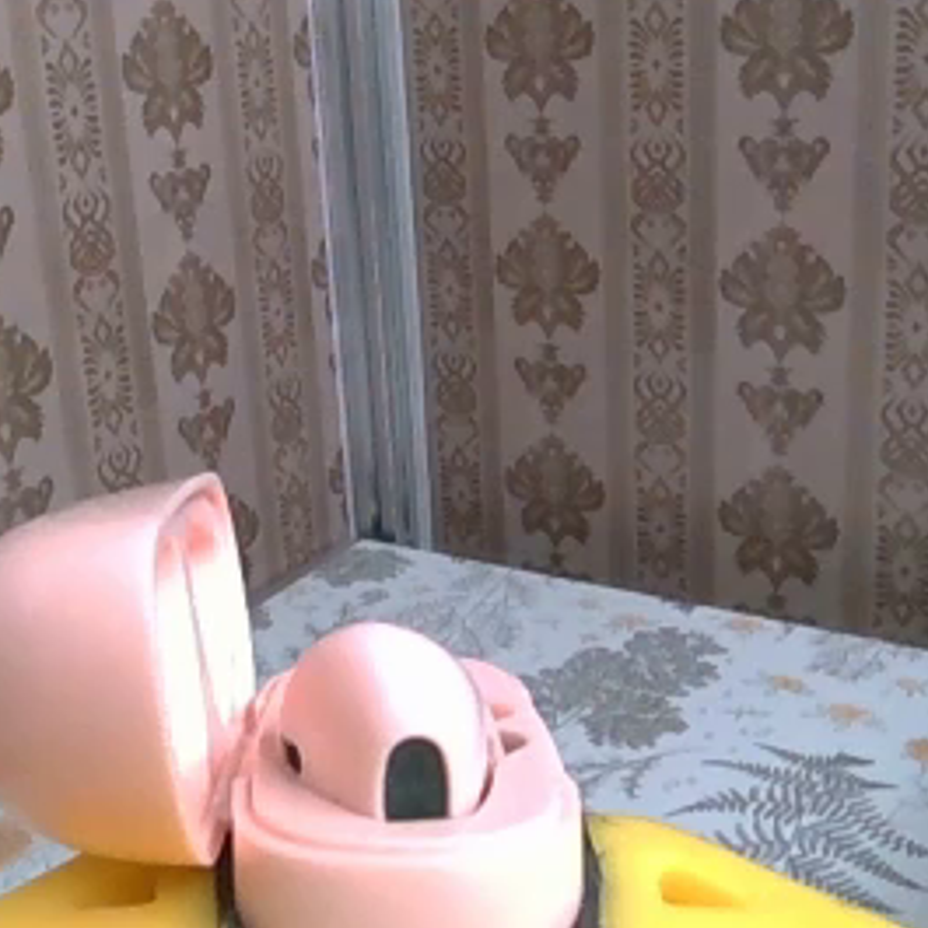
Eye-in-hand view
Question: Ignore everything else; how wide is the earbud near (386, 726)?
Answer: It's about 0.013 meters across.

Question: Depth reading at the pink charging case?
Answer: 0.074 meters, roughly.

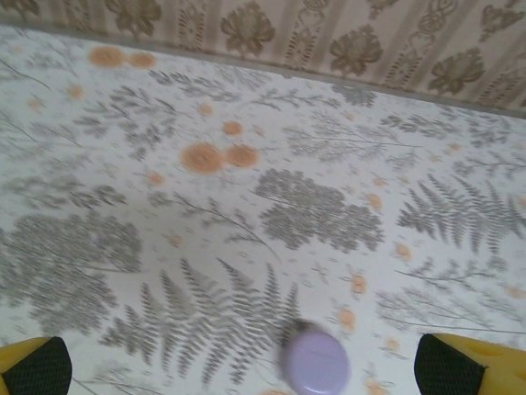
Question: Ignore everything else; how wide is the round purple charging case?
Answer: It's about 0.047 meters across.

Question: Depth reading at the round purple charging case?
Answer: 0.254 meters, roughly.

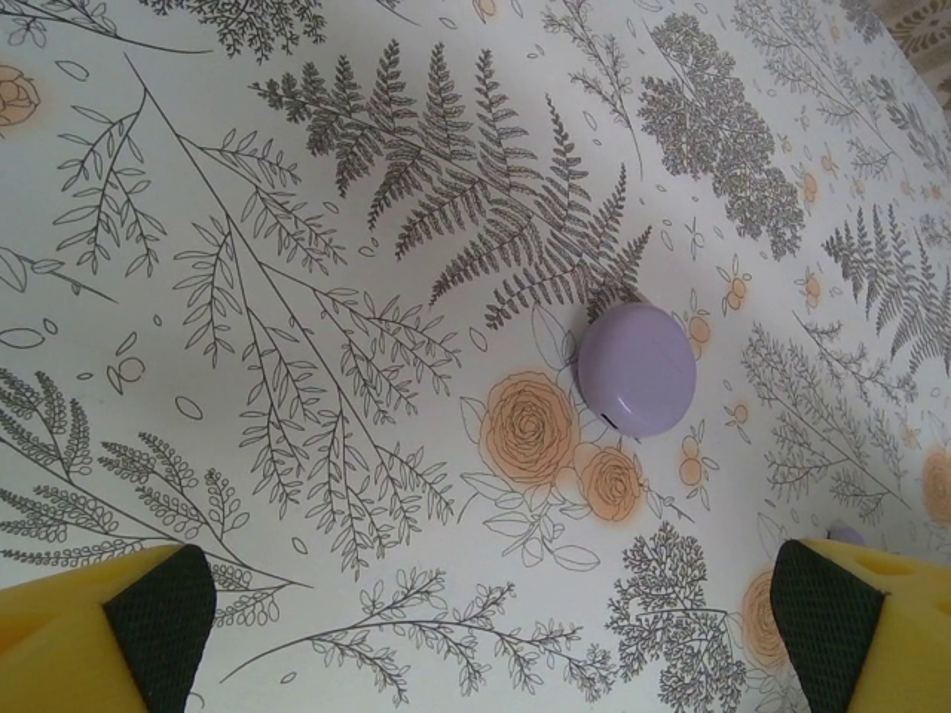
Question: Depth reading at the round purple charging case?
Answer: 0.202 meters, roughly.

